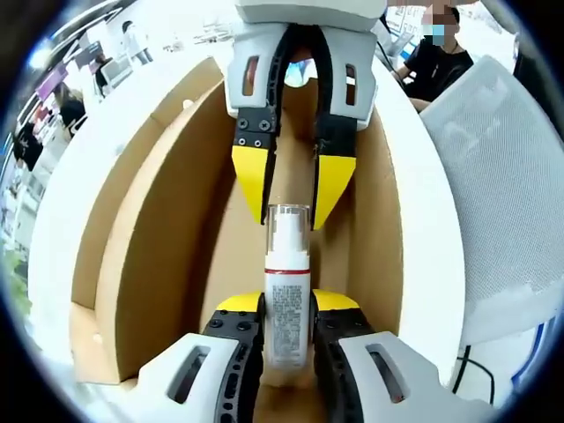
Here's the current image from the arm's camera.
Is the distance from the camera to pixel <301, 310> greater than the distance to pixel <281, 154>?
no
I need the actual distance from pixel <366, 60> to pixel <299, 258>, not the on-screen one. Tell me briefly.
Estimated: 5.0 inches.
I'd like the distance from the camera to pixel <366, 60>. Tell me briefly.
Estimated at 3.0 inches.
